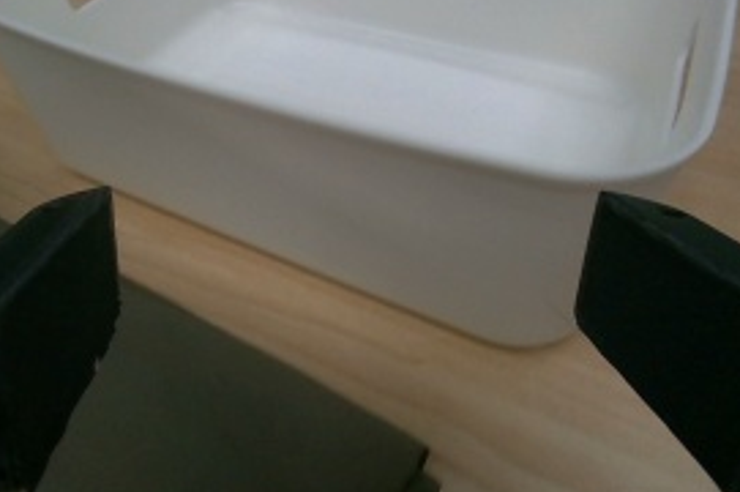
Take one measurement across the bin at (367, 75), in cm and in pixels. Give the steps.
True size ≈ 23.7 cm
Opposite edges: (3, 65), (713, 126)
Size in pixels = √((713 - 3)² + (126 - 65)²) = 713 px
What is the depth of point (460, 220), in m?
0.166
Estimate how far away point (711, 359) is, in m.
0.070
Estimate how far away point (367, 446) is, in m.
0.164
